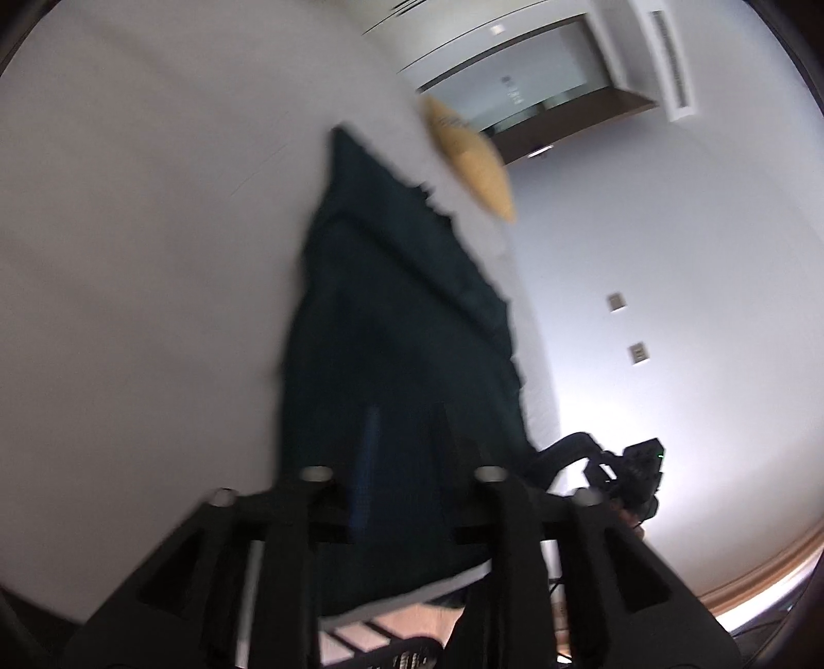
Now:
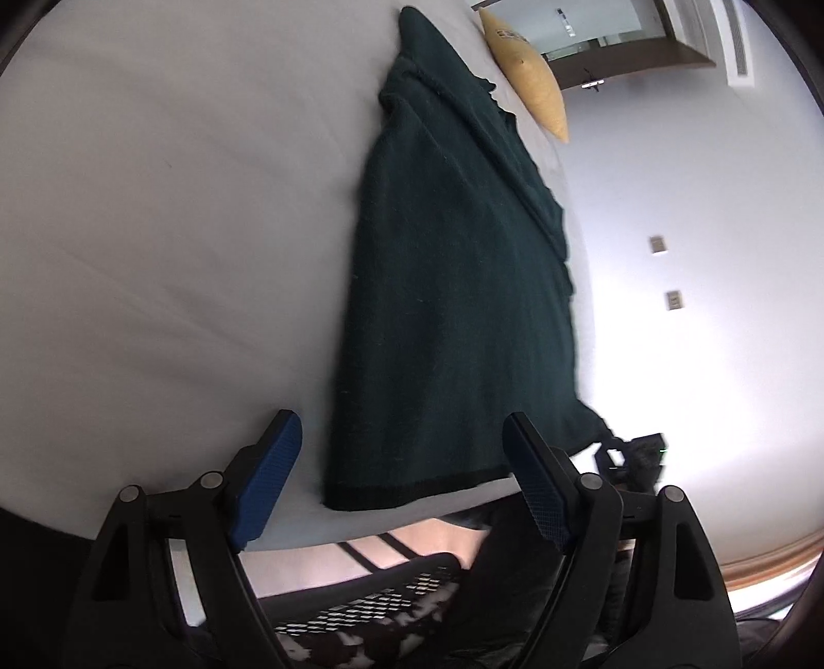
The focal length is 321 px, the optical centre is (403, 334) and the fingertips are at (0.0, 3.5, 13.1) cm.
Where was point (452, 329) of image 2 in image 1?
[375, 478]
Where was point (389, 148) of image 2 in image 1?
[307, 319]
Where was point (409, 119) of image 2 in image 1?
[328, 278]
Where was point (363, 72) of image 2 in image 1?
[288, 233]
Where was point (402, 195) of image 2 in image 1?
[321, 365]
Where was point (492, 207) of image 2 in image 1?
[419, 338]
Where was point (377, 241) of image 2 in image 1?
[298, 421]
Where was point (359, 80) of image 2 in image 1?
[282, 244]
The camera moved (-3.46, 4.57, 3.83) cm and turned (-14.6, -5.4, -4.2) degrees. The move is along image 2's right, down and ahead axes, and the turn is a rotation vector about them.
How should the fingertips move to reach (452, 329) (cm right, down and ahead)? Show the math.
Same point in image 1: (375, 478)
Lens distortion: too large to triangulate
Depth ~ 19.9 cm
Right of the camera = (x - centre x) * depth / focal length = (452 - 403) * 19.9 / 321 = 3.0 cm
Down from the camera = (y - centre y) * depth / focal length = (329 - 334) * 19.9 / 321 = -0.3 cm
Offset = (right, down, depth) - fingertips = (3.0, -0.3, 19.9) - (0.0, 3.5, 13.1) = (3.0, -3.8, 6.8) cm
If I closed now, would that point be between the fingertips? no
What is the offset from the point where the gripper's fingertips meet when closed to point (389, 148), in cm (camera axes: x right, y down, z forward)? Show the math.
Same point in image 1: (307, 319)
Lens distortion: too large to triangulate
Depth ~ 17.6 cm
Right of the camera ~ -0.9 cm
Down from the camera ~ -11.6 cm
Offset = (right, down, depth) - fingertips = (-0.9, -11.6, 17.6) - (0.0, 3.5, 13.1) = (-0.9, -15.1, 4.5) cm
If I closed now, would that point be between the fingertips? no
